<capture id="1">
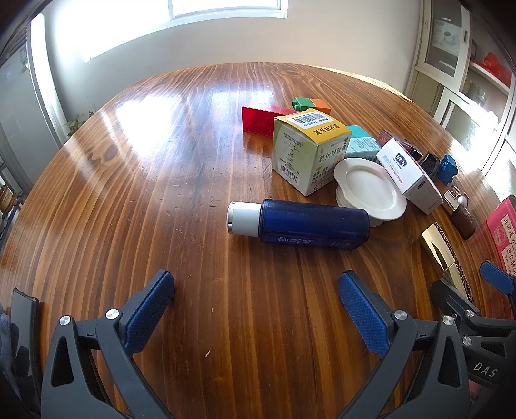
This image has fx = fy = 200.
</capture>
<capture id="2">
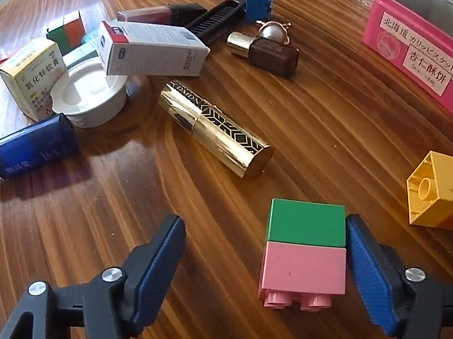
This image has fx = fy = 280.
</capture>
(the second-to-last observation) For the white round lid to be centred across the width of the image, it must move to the left.
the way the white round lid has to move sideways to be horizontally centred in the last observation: right.
